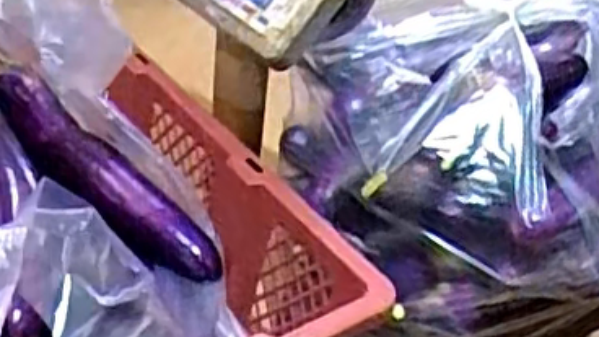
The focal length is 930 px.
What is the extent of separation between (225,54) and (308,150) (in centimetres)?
10.1

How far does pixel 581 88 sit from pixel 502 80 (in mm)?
54

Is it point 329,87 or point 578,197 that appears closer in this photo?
point 578,197

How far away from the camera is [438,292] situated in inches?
26.88

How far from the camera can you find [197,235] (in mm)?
670

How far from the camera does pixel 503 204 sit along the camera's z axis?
2.080ft

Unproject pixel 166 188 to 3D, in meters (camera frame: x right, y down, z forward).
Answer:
(-0.099, 0.015, 0.693)

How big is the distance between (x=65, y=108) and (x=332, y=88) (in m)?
0.217

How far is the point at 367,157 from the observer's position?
0.666 m

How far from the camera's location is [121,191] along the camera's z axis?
682 mm

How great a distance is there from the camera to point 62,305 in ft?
1.724

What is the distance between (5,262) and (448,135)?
32.4cm

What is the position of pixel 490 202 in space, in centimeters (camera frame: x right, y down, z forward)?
(13.0, 2.3, 63.4)

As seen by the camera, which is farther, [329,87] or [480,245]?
[329,87]

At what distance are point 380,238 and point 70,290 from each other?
0.853ft

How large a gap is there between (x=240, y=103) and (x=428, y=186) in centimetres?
22.6

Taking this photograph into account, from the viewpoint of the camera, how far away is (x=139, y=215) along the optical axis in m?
0.674

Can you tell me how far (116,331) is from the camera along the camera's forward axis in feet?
1.760

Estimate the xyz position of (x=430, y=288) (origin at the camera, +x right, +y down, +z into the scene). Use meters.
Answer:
(0.099, 0.091, 0.702)

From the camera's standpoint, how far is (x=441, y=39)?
728 millimetres

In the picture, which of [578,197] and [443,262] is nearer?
[578,197]
